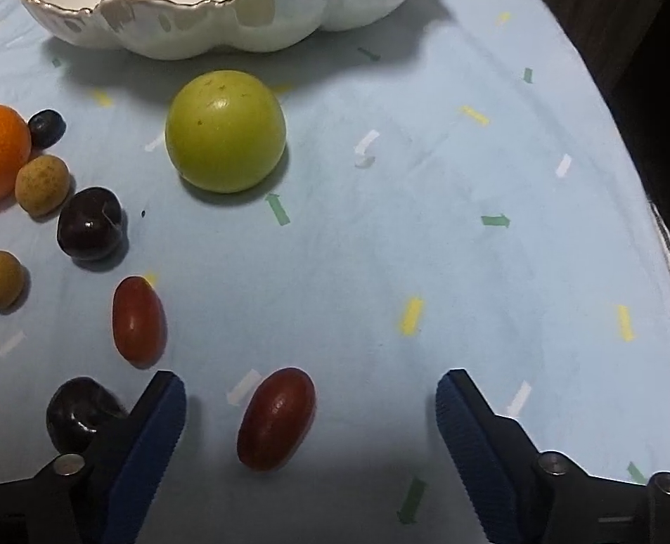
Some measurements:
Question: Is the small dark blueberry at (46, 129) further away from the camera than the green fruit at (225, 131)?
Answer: yes

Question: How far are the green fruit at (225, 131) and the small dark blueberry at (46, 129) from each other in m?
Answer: about 0.11 meters

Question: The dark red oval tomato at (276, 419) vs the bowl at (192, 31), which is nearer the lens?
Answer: the dark red oval tomato

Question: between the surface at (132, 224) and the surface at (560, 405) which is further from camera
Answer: the surface at (132, 224)

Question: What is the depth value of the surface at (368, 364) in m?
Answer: about 0.14 meters

